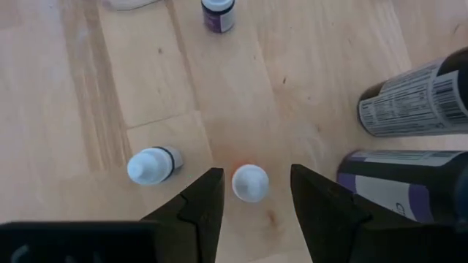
If we cropped this photo down to only its right half, would the small white-capped bottle at (153, 164) still be in it? -> No.
In a horizontally flipped print of this photo, which half, left or right, should you tell a friend to check for the small white-capped bottle at (153, 164)? -> Right.
